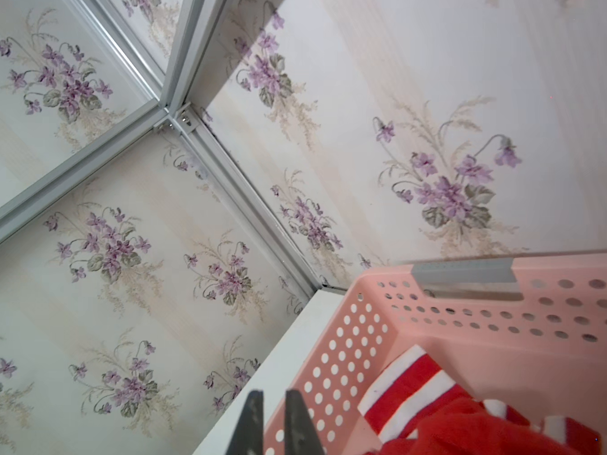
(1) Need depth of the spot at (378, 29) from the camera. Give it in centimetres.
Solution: The camera sees the spot at (378, 29) at a depth of 24.1 centimetres.
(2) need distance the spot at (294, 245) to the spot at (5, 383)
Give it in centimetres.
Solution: The real-world distance between the spot at (294, 245) and the spot at (5, 383) is approximately 46.1 centimetres.
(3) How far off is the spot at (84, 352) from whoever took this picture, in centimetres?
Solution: The estimated depth of the spot at (84, 352) from the camera is 40.8 centimetres.
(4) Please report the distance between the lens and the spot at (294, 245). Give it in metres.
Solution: The camera sees the spot at (294, 245) at a depth of 0.555 metres.
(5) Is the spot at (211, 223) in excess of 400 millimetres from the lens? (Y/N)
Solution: Y.
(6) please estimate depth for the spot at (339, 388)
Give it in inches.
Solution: From the viewpoint of this photo, the spot at (339, 388) is 11.9 inches away.
